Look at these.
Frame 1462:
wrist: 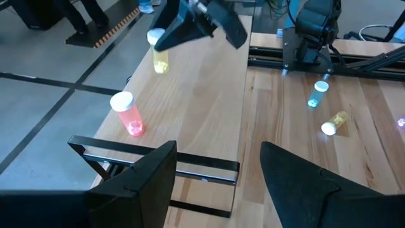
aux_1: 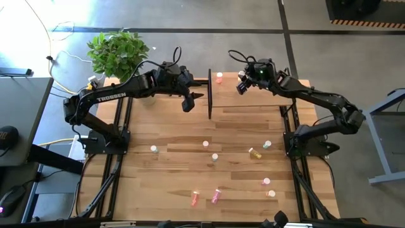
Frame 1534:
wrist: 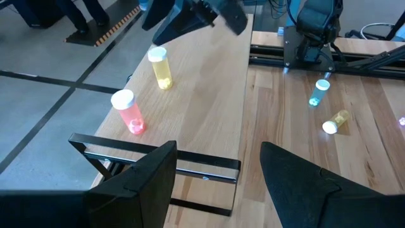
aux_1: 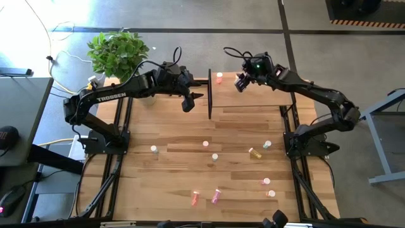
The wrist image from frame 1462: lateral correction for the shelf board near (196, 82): Left
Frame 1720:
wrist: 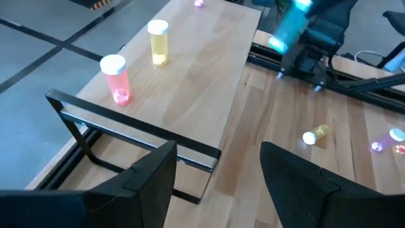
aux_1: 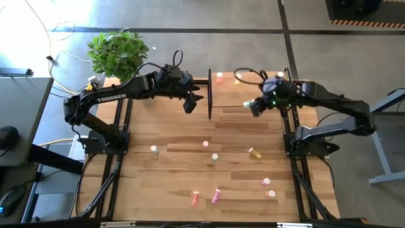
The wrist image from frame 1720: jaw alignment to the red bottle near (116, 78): Left by 11.0 cm and up by 1.5 cm
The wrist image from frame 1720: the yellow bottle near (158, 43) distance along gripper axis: 21.4 cm
